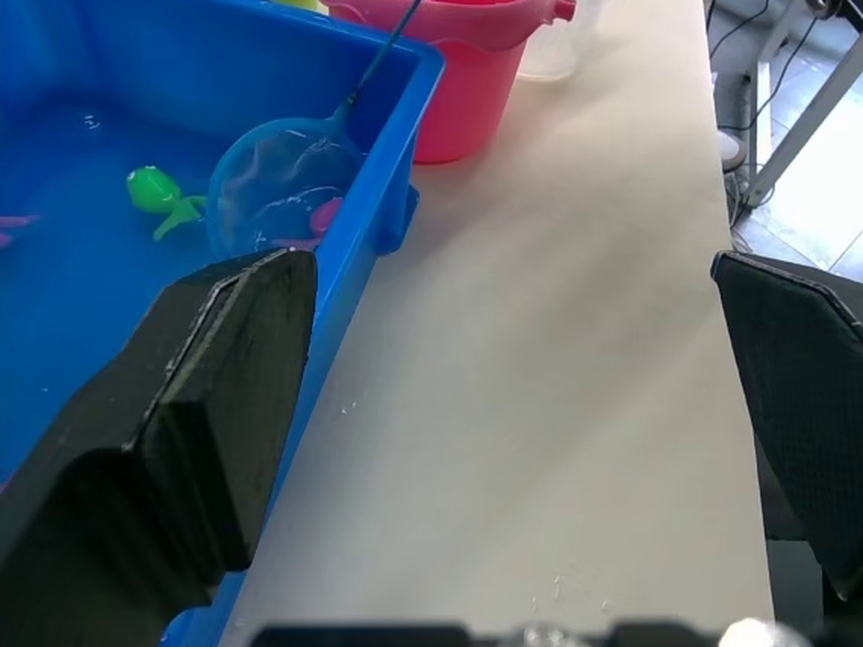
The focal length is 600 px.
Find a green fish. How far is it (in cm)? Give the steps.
Pixel: (153, 190)
Opposite edges: (151, 167), (181, 223)
Size in pixels = sqrt((181 - 151)^2 + (223 - 167)^2) = 64 px
Actual size: about 2.7 cm
Depth = focal length * actual size / size in pixels = 600 * 2.7 / 64 = 25.3 cm
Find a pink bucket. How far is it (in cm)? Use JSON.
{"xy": [482, 15], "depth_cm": 25.4}
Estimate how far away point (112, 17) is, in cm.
24.8
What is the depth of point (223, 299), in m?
0.068
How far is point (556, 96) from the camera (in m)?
0.401
